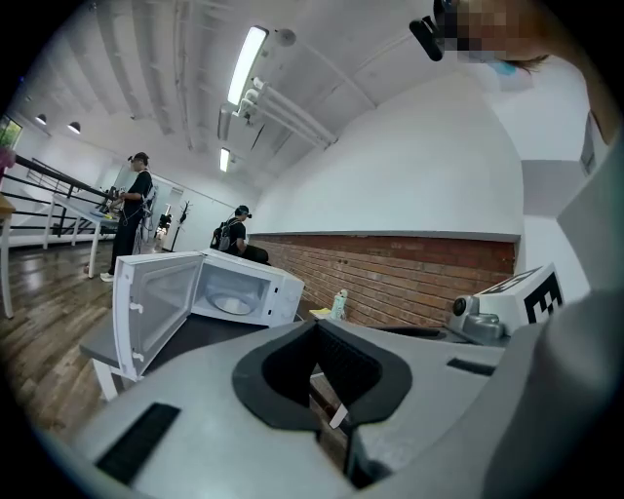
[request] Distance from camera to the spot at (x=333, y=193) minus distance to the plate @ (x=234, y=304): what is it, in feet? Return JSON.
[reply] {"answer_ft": 2.8}
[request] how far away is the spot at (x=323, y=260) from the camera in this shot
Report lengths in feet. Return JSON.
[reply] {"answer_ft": 4.6}
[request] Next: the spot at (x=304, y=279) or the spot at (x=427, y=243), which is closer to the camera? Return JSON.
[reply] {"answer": "spot at (x=427, y=243)"}
